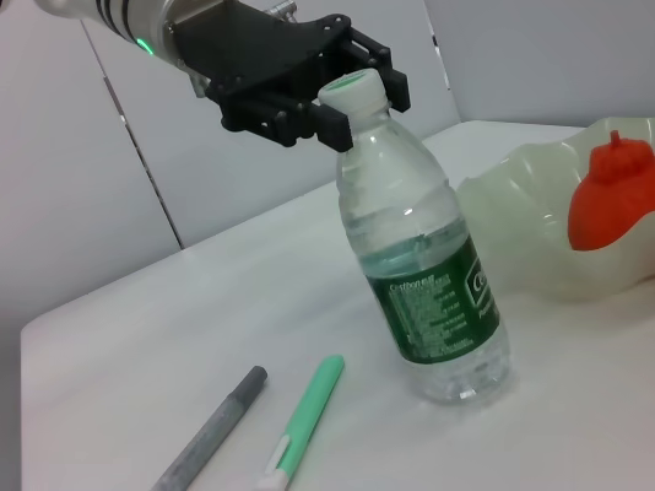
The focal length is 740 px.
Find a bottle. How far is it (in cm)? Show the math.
Pixel: (407, 233)
Edges: (349, 74), (469, 398)
Apparent size = sqrt((469 - 349)^2 + (398 - 74)^2) = 346 px
Physical size ≈ 18.4 cm
Depth = focal length * physical size / apparent size = 740 * 18.4 / 346 = 39.4 cm
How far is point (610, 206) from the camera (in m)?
0.452
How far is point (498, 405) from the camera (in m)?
0.389
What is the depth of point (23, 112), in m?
0.781
